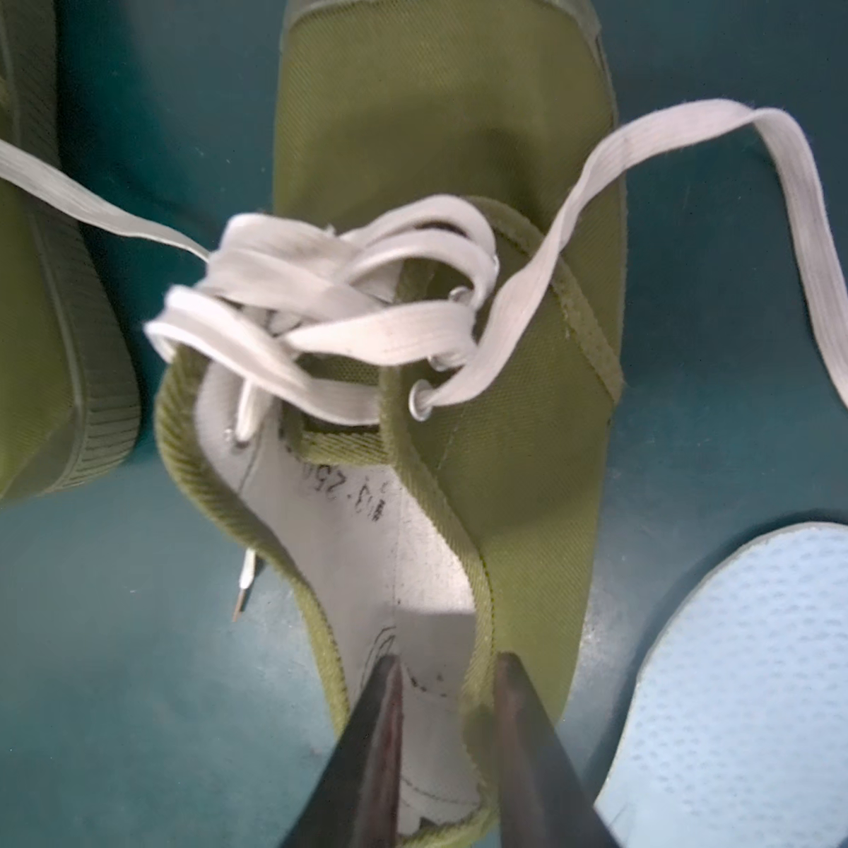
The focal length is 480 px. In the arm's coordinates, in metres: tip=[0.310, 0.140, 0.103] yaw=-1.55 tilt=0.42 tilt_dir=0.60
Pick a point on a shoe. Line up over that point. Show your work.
Shoe: pixel (779, 684)
Going straight down, the gripper lands at: (464, 604)
Error right in the image ≈ 0.102 m
Error up in the image ≈ -0.045 m
Image right, in the arm's axes = (cos(yaw), sin(yaw)) = (cos(-1.55), sin(-1.55)) = (0.021, -1.000)
Image up, in the arm's axes = (-sin(yaw), cos(yaw)) = (1.000, 0.021)
Move = error right × image right + error up × image up = 0.102 × (0.021, -1.000) + (-0.045) × (1.000, 0.021) = (-0.043, -0.103) m
Goal = tip + move = (0.310, 0.140) + (-0.043, -0.103) = (0.267, 0.037) m
Length of the move = √((-0.043)² + (-0.103)²) = 0.112 m
Already lined up (within 0.02 m)? 0.112 ≥ 0.02, so no
